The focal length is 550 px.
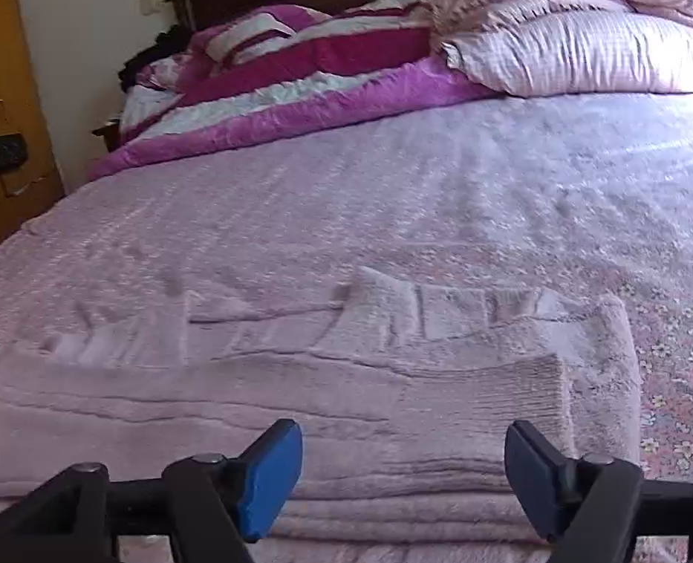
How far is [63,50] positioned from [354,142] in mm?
2084

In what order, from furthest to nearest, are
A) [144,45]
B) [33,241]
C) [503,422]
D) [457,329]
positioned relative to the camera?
[144,45] > [33,241] > [457,329] > [503,422]

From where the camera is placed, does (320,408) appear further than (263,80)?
No

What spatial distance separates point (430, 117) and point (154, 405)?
87.1 cm

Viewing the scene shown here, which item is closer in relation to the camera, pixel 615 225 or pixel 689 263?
pixel 689 263

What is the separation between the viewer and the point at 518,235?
466mm

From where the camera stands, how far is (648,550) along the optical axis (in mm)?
145

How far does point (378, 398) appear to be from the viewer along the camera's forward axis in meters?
0.279

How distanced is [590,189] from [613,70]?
64.7 centimetres

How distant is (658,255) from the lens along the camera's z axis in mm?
386

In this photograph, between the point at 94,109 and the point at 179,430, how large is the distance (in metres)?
2.539

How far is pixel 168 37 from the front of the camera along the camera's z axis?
2025 millimetres

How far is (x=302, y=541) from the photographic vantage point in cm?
21.9

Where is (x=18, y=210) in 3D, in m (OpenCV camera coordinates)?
(-1.571, -0.345, 2.300)

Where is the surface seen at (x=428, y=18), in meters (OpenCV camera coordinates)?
(0.226, -0.780, 1.505)

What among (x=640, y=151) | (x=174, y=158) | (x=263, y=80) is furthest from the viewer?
(x=263, y=80)

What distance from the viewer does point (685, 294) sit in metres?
0.329

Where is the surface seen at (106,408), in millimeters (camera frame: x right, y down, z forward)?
(-156, 79, 328)

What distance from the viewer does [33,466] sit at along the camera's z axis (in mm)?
285

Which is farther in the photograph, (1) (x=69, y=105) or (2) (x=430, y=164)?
(1) (x=69, y=105)

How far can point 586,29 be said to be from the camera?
1012mm

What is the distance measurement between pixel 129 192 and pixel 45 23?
1873 mm

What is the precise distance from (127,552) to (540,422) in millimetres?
192
